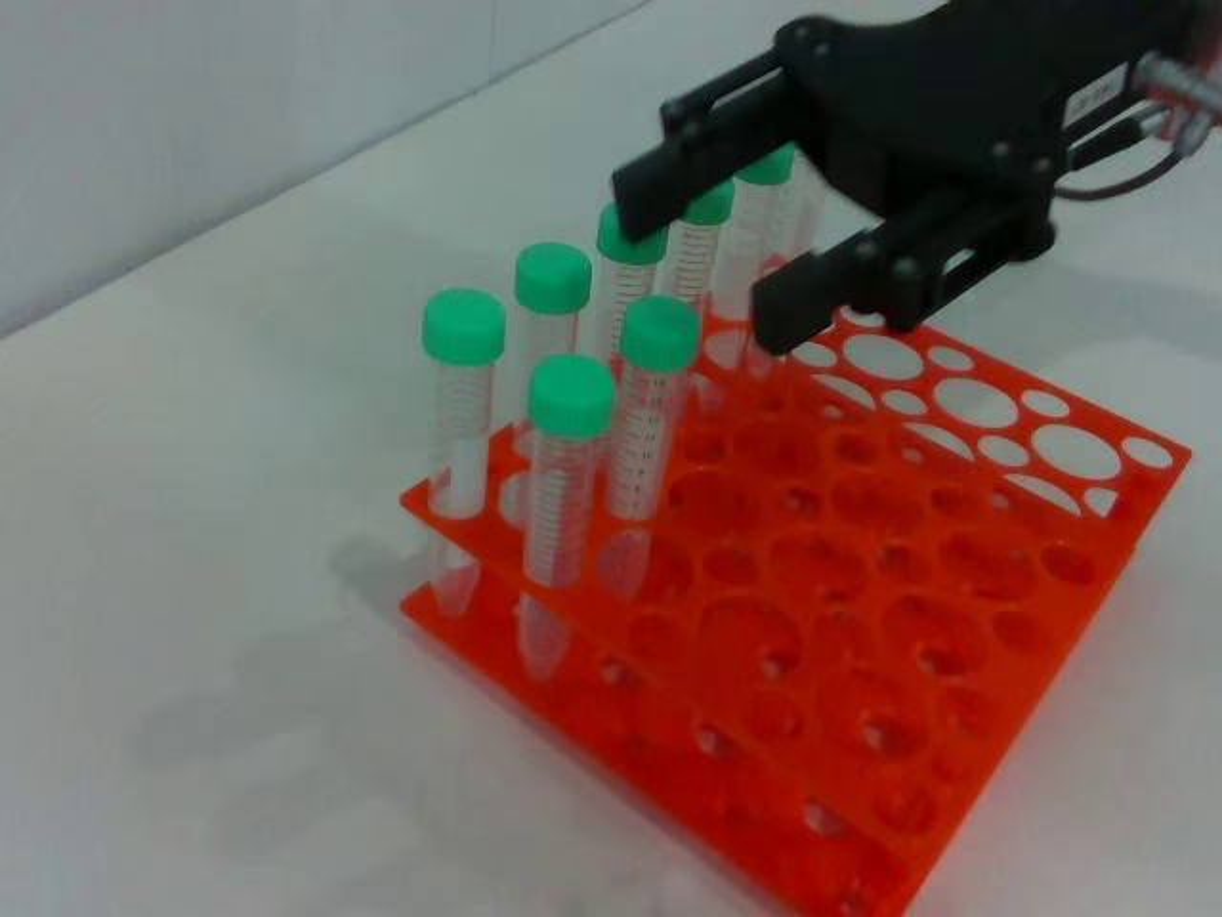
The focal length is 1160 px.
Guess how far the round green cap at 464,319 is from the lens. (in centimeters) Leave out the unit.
27.5

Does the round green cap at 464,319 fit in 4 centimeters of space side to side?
Yes

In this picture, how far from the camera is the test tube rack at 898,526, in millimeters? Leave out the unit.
363

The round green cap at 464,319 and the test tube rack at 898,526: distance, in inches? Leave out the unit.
6.4

